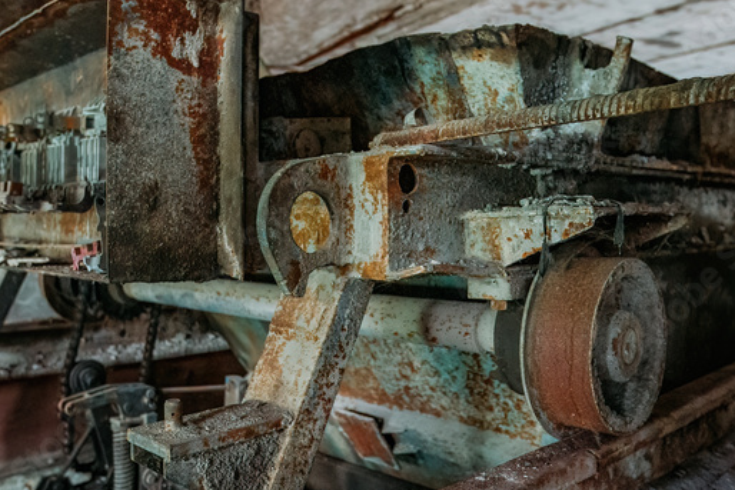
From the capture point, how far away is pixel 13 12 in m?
3.17

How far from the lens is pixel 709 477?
67.6 inches

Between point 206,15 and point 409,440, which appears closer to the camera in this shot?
point 206,15

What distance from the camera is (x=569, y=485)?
1.38 metres

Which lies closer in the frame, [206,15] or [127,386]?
[206,15]

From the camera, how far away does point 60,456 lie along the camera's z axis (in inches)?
118

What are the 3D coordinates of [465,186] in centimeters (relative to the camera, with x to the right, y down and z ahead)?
(21, -13, 146)

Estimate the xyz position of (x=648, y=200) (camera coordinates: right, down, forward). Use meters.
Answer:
(0.89, -0.14, 2.11)

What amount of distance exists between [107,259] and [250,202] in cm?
29

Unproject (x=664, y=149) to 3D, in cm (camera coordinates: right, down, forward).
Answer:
(95, -30, 214)

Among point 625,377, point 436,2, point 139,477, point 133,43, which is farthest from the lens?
point 436,2

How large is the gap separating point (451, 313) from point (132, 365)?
210cm

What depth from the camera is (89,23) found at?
1600 millimetres

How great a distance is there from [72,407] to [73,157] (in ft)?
3.76

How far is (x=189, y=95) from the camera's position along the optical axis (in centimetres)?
133

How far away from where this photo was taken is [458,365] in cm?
193

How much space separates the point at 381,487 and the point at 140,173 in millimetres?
1406

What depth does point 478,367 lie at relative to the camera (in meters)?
1.90

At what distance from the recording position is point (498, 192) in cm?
156

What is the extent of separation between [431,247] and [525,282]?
0.31 meters

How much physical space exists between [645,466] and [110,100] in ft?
4.78

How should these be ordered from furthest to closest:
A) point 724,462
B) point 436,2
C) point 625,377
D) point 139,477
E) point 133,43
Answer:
point 436,2 > point 139,477 > point 724,462 > point 625,377 > point 133,43

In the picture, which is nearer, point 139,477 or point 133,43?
point 133,43
